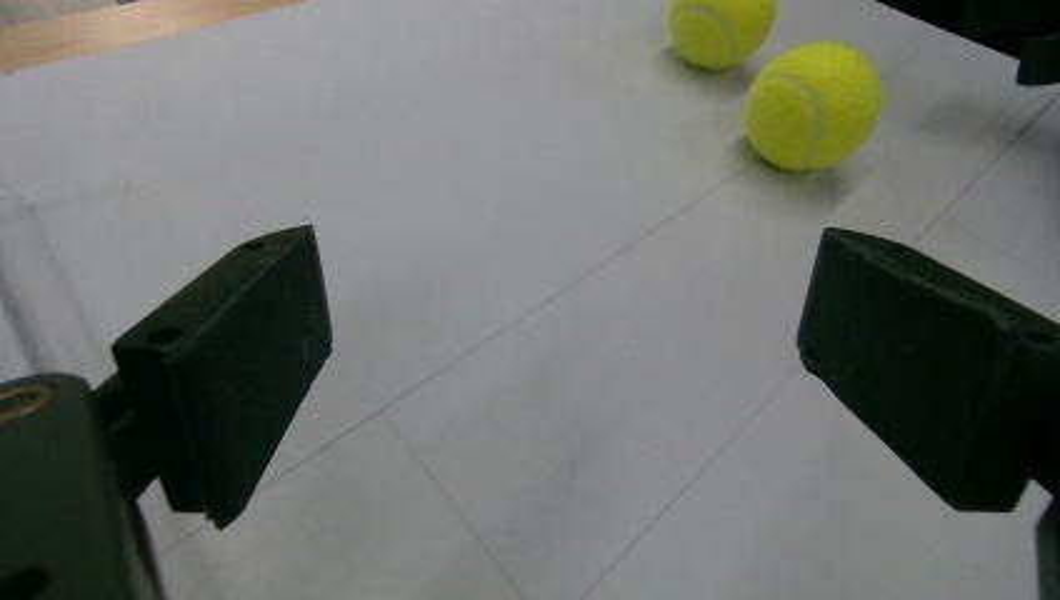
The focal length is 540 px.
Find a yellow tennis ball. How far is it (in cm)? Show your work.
Position in the image: (718, 28)
Opposite edges: (673, 35), (766, 35)
Apparent size = 766 − 673 = 93 px
Physical size ≈ 5.7 cm
Distance from the camera = focal length × physical size ÷ apparent size = 540 × 5.7 ÷ 93 = 33.1 cm
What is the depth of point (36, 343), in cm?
19.4
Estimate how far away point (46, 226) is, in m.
0.229
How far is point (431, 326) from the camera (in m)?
0.219
